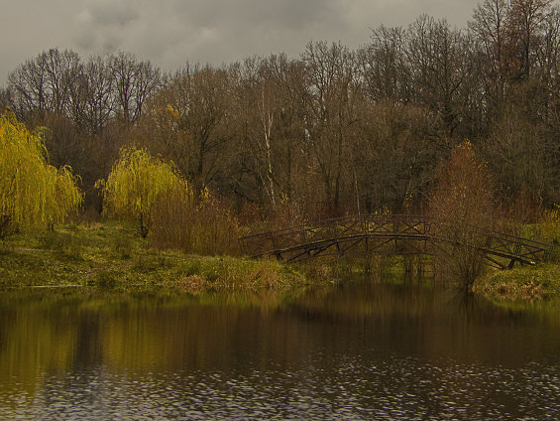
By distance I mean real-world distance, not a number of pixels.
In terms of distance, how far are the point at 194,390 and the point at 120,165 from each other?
29.6m

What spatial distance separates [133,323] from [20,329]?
267 cm

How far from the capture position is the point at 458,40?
54.5 meters

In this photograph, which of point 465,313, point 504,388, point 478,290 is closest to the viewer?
point 504,388

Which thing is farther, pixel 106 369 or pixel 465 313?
pixel 465 313

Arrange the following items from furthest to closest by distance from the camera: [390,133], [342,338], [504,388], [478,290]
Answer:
[390,133], [478,290], [342,338], [504,388]

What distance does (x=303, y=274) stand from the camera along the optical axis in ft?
114

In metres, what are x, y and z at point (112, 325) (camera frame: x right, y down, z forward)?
(-4.00, 2.76, 21.97)

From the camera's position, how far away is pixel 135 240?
40.1 meters

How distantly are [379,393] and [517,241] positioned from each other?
65.9ft

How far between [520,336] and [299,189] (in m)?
23.3

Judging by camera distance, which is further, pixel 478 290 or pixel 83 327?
pixel 478 290

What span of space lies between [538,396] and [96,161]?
48.2m

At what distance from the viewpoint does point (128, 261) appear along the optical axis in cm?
3495

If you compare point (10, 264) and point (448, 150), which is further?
point (448, 150)

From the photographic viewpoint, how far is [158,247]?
37.4 m

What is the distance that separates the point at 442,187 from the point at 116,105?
39.3 metres

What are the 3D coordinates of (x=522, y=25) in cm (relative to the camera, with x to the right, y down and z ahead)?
(1477, -1129, 5096)

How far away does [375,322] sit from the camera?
890 inches

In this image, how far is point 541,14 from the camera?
166 feet

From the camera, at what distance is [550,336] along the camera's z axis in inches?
750

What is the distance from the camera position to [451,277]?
1206 inches

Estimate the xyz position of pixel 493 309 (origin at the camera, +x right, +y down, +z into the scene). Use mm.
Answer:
(6267, 2924, 25084)
